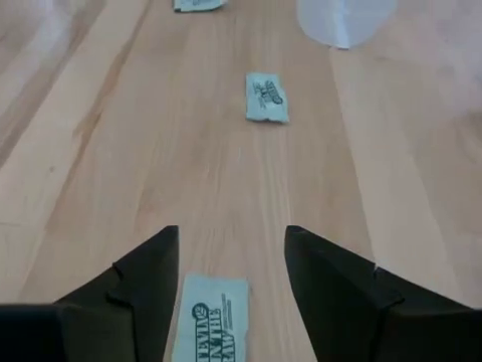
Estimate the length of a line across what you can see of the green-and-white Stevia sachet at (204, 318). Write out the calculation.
Actual span ≈ 3.5 cm
Edge pixels: (179, 317), (247, 322)
Span in the image = √((247 − 179)² + (322 − 317)²) = 68 px
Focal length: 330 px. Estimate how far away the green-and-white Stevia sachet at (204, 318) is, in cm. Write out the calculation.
Distance from the camera = focal length × actual span ÷ span in the image = 330 × 3.5 ÷ 68 = 17.0 cm
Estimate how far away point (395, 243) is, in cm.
20.0
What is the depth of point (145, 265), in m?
0.08
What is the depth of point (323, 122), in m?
0.26
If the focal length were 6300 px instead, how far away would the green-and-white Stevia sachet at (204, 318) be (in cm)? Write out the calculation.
Distance from the camera = focal length × actual span ÷ span in the image = 6300 × 3.5 ÷ 68 = 324.3 cm
